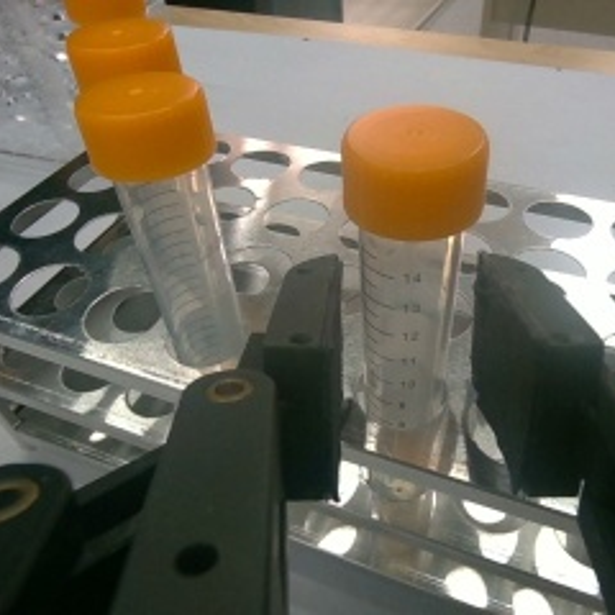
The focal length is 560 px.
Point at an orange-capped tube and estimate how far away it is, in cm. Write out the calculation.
Position in the image: (119, 47)
Endpoints: (71, 58), (172, 40)
Size in the image = sqrt((172 - 71)**2 + (58 - 40)**2) = 103 px
Real size ~ 1.9 cm
Depth = focal length * real size / size in the image = 560 * 1.9 / 103 = 10.3 cm
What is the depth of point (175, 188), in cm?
9.5
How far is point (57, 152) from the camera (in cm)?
31.8
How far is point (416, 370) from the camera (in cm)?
9.6
